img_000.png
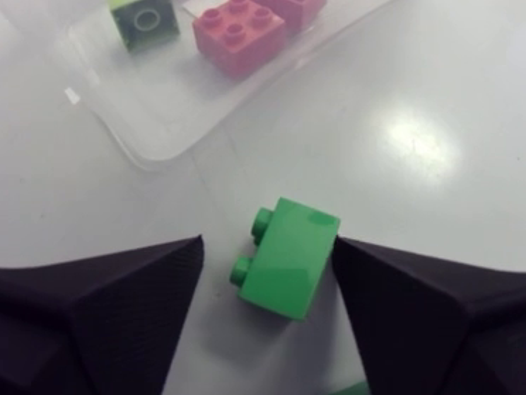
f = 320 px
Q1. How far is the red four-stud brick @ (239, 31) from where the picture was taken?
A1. 133 millimetres from the camera.

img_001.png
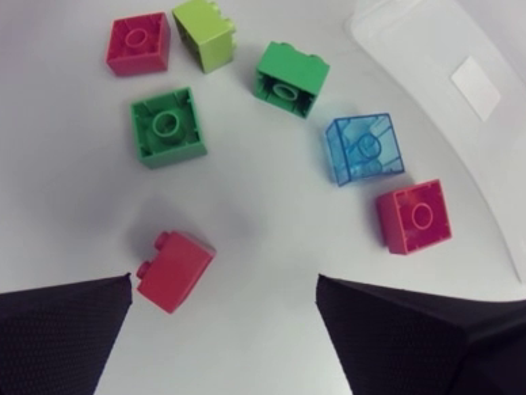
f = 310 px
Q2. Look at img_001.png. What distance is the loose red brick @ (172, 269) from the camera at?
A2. Roughly 126 millimetres.

